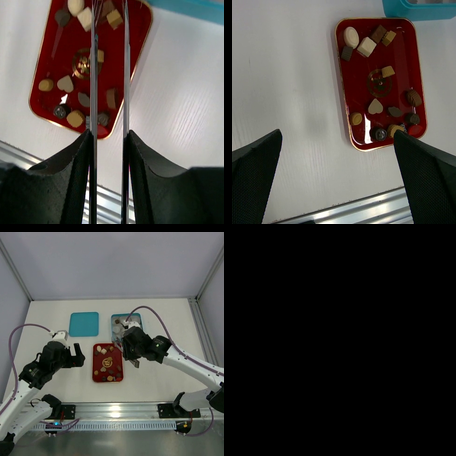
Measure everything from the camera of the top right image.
How far should the jaws open to grab the chocolates at (367, 47)? Roughly is fine. -> 26 mm
depth of the chocolates at (367, 47)
Roughly is fine. -> 331 mm
In three-dimensional space, how far apart are the teal box at (425, 9) and the chocolates at (367, 47)? Roughly is fine. -> 128 mm
